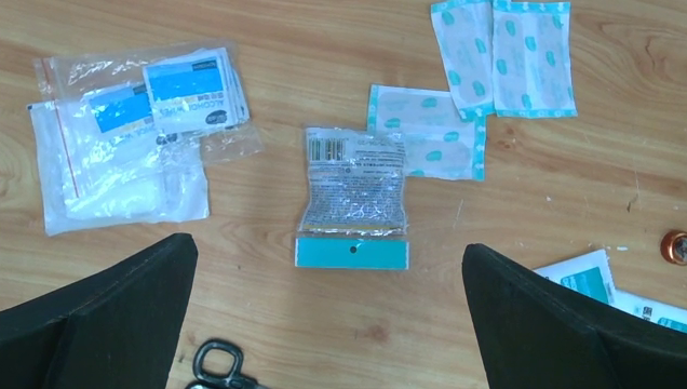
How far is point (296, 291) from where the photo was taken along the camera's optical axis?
33.0 cm

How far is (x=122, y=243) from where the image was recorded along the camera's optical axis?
31.7 cm

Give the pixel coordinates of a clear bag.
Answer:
(128, 136)

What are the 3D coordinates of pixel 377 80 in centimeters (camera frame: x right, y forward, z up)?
(2.4, 33.7, 8.2)

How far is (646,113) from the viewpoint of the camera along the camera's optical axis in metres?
0.362

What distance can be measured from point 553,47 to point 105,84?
1.049 feet

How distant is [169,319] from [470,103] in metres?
0.276

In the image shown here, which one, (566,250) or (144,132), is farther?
(566,250)

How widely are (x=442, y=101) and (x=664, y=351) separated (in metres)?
0.292

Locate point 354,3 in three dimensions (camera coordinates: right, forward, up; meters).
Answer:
(0.008, 0.335, 0.138)

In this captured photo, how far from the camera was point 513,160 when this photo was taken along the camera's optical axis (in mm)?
349

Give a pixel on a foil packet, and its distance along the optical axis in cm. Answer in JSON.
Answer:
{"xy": [353, 197], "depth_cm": 31.9}

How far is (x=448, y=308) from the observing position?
13.52 inches

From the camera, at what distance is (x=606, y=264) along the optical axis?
35.0 centimetres

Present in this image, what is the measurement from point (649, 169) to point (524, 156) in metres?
0.102

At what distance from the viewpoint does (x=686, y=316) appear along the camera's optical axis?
36.2cm

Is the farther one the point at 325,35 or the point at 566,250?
the point at 566,250

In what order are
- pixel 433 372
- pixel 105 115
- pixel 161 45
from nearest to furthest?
1. pixel 105 115
2. pixel 161 45
3. pixel 433 372

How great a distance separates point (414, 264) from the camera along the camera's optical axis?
0.340 metres
